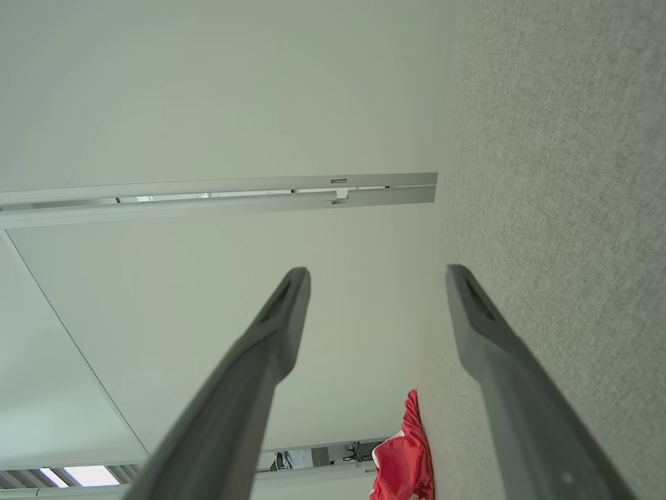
is the spot at (104, 241) more distant from the lens than the spot at (231, 422)
Answer:
Yes.
How far off is the spot at (3, 86) from the spot at (349, 42) in inches? Roughly is fine.
Answer:
About 26 in, straight-line.
Is the distance from the camera to the spot at (349, 42) greater than the distance to the spot at (502, 242)?
Answer:
Yes.
